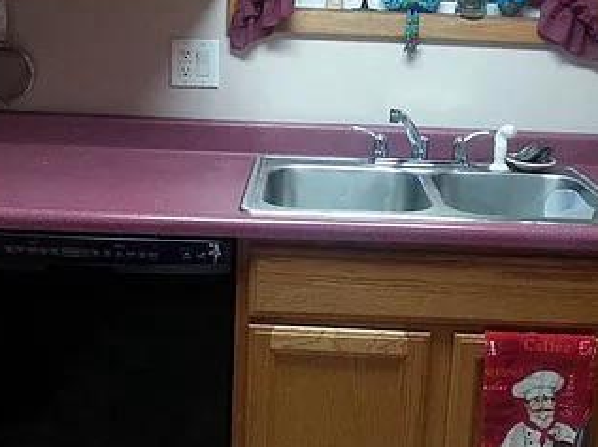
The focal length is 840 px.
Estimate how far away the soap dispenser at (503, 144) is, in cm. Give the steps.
Edge pixels: (507, 124), (496, 171)
True size ~ 11.5 cm
Size in pixels = sqrt((507 - 496)**2 + (171 - 124)**2) = 48 px
Distance from the camera = focal length * true size / size in pixels = 840 * 11.5 / 48 = 201.2 cm
